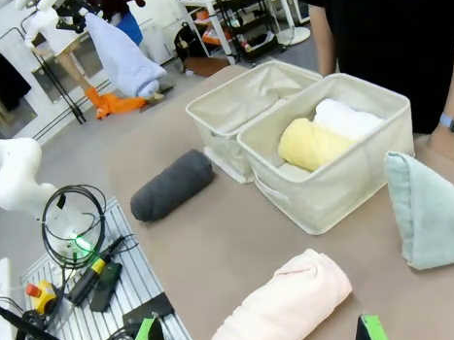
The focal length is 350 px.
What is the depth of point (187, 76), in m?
3.466
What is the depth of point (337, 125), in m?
0.690
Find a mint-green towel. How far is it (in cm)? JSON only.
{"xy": [439, 214], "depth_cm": 44.6}
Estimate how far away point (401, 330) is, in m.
0.477
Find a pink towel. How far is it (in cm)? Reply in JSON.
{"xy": [281, 315], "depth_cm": 47.2}
